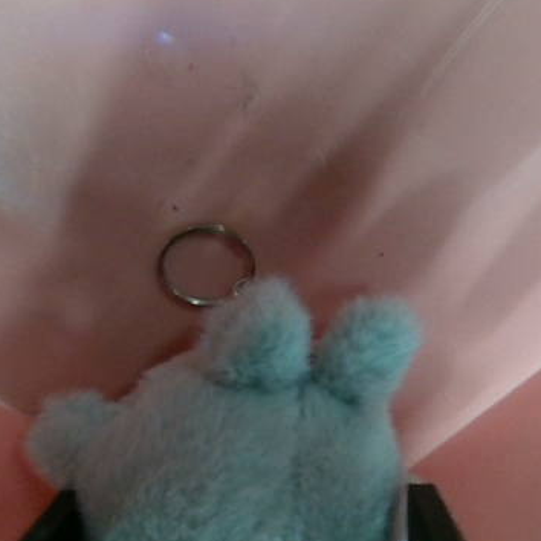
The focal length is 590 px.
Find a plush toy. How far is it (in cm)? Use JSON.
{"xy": [240, 482], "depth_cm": 12.1}
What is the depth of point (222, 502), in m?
0.118
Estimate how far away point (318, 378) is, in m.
0.140
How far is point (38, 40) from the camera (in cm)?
11.7
